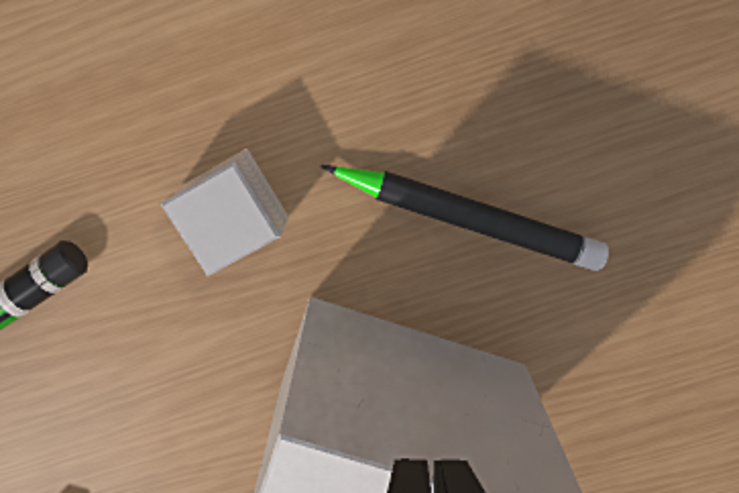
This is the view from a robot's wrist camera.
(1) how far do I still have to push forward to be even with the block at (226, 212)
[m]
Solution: 0.127 m
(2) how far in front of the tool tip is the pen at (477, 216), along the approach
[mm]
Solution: 143 mm
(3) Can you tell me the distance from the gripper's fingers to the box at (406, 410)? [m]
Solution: 0.098 m
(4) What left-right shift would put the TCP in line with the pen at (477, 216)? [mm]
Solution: 26 mm to the right
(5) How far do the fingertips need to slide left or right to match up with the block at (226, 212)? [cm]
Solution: 5.0 cm to the left
